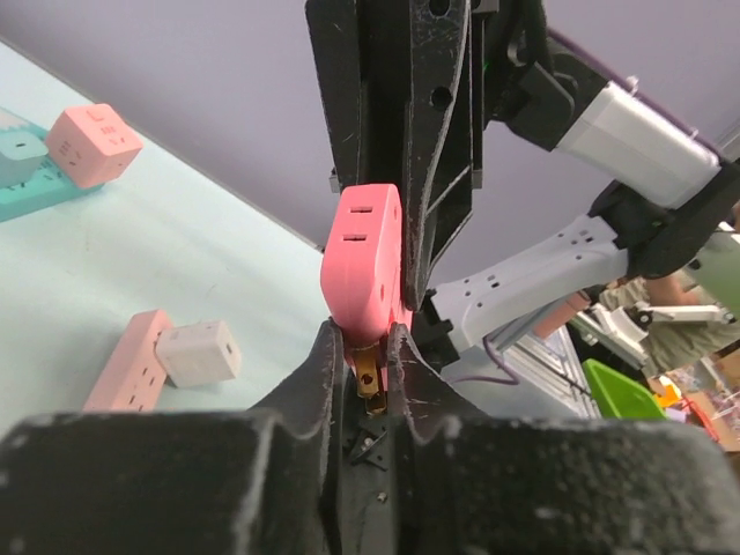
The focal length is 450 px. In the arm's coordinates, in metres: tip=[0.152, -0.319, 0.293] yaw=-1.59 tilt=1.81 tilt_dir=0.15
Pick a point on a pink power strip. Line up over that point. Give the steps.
Pink power strip: pixel (130, 384)
Going straight down, the gripper lands at: (368, 334)
Error right in the picture ≈ -0.067 m
Error up in the picture ≈ 0.131 m (measured in the arm's xy plane; from this camera angle, the point appears below the landing spot)
Picture right, in the arm's axes = (cos(yaw), sin(yaw)) = (cos(-1.59), sin(-1.59)) = (-0.019, -1.000)
Picture up, in the arm's axes = (-sin(yaw), cos(yaw)) = (1.000, -0.019)
Move = error right × picture right + error up × picture up = -0.067 × (-0.019, -1.000) + 0.131 × (1.000, -0.019) = (0.132, 0.065) m
New position = tip + move = (0.152, -0.319) + (0.132, 0.065) = (0.284, -0.254) m
Length of the move = √(0.132² + 0.065²) = 0.147 m
Lined up before the move (within 0.02 m)? 0.147 ≥ 0.02, so no
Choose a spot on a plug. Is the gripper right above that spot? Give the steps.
Plug: pixel (199, 353)
Going straight down, the gripper lands at: (368, 334)
Error right in the picture ≈ -0.030 m
Error up in the picture ≈ 0.174 m (measured in the arm's xy plane; from this camera angle, the point appears below the landing spot)
Picture right, in the arm's axes = (cos(yaw), sin(yaw)) = (cos(-1.59), sin(-1.59)) = (-0.019, -1.000)
Picture up, in the arm's axes = (-sin(yaw), cos(yaw)) = (1.000, -0.019)
Move = error right × picture right + error up × picture up = -0.030 × (-0.019, -1.000) + 0.174 × (1.000, -0.019) = (0.175, 0.027) m
New position = tip + move = (0.152, -0.319) + (0.175, 0.027) = (0.327, -0.292) m
Length of the move = √(0.175² + 0.027²) = 0.177 m
Lined up (within 0.02 m)? 0.177 ≥ 0.02, so no
